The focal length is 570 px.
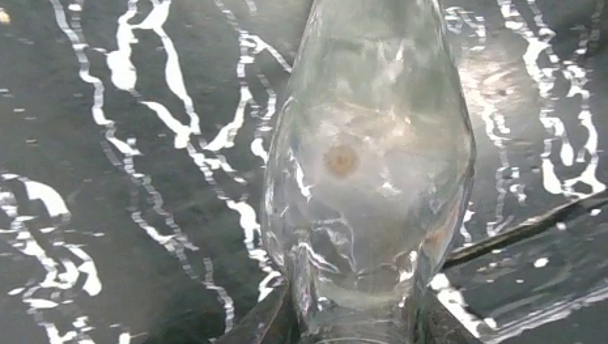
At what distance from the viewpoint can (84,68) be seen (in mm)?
330

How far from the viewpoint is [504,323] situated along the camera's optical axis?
39.2 cm

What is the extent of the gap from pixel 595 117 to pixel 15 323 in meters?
0.39

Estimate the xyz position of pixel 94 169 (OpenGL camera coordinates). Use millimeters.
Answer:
(-121, 1, -345)

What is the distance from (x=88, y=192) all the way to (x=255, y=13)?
0.470 ft

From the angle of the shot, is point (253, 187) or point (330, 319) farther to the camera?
point (253, 187)

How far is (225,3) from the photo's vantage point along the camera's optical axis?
32.6 centimetres

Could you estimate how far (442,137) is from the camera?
13.6cm

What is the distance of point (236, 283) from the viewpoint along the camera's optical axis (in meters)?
0.37

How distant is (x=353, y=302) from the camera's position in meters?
0.13

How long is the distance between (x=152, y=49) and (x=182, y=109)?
36 millimetres

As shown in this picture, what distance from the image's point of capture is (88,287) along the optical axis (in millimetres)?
363

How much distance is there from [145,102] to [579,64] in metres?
0.26

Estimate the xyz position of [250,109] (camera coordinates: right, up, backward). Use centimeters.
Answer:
(-3.0, 3.6, -34.1)

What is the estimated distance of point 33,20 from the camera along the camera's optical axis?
12.71 inches

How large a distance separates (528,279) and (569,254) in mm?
34

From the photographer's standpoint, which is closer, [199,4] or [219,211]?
[199,4]

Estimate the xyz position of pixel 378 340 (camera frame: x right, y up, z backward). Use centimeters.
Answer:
(1.7, -3.8, -12.3)

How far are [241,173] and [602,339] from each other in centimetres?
29.6

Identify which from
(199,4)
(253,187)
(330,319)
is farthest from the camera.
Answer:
(253,187)

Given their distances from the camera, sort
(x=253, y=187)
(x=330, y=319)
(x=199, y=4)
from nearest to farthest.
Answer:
(x=330, y=319) < (x=199, y=4) < (x=253, y=187)

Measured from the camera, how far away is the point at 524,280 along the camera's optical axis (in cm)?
38.5

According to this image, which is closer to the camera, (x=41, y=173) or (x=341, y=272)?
(x=341, y=272)
